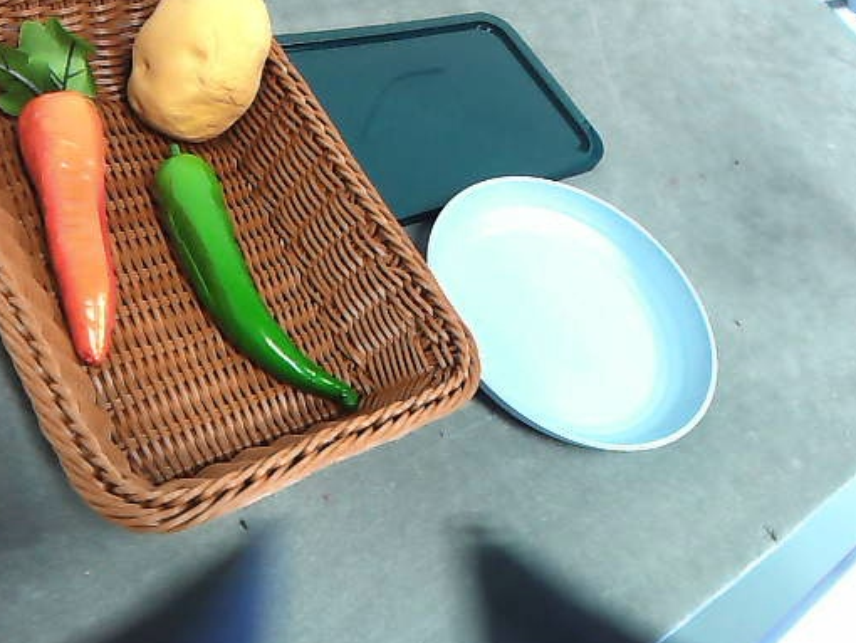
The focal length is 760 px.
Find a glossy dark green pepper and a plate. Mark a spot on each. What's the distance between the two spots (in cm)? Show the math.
Glossy dark green pepper: pixel (187, 183), depth ≈ 38.3 cm
Plate: pixel (586, 319), depth ≈ 49.4 cm
Difference across the image ≈ 23.9 cm
Depth difference = 49.4 − 38.3 = 11.1 cm
Distance = √(difference across the image² + depth difference²) = √(23.9² + 11.1²) = 26.4 cm
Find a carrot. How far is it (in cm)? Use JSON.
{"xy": [61, 130], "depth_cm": 36.7}
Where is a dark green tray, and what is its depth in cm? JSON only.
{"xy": [445, 104], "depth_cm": 55.4}
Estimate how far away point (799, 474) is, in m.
0.49
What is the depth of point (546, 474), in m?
0.43
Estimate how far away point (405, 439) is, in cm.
40.7
